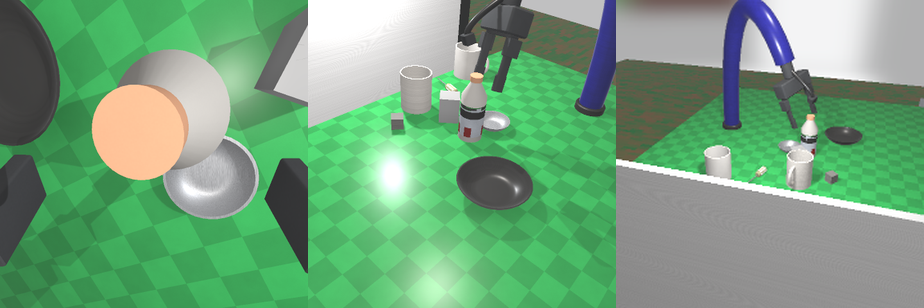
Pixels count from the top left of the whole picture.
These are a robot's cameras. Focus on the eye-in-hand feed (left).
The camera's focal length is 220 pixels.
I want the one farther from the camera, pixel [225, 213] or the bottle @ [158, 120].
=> pixel [225, 213]
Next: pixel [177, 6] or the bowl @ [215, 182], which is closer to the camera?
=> pixel [177, 6]
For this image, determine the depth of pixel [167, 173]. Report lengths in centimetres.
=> 23.2 centimeters
